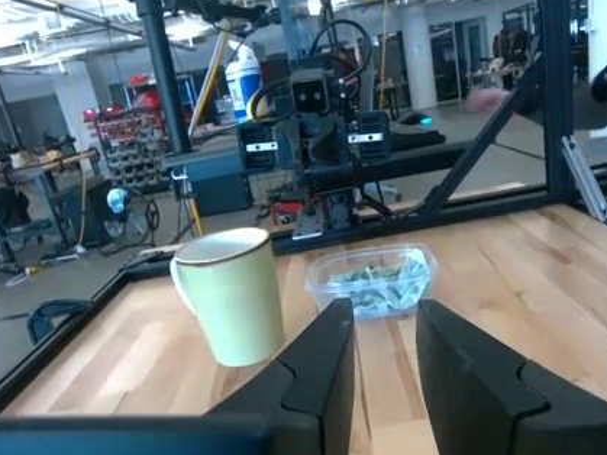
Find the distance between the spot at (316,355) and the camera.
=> around 7.5 centimeters
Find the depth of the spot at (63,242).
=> around 365.2 centimeters
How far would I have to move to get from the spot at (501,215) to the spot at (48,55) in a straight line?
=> around 409.4 centimeters
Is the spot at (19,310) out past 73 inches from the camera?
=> yes
